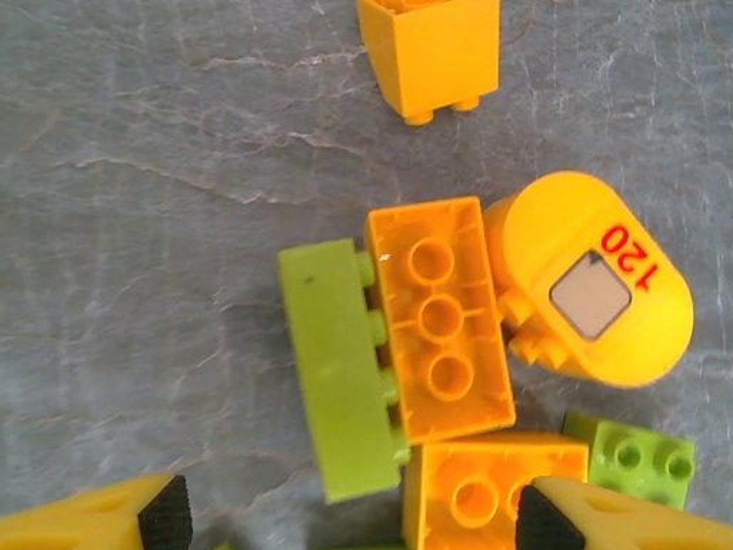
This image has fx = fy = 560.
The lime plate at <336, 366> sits 14.0 cm from the camera.
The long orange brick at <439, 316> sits 15.8 cm from the camera.
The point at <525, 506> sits 9.0 cm from the camera.
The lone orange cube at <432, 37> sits 15.7 cm from the camera.
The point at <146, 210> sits 16.6 cm from the camera.
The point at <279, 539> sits 16.4 cm from the camera.
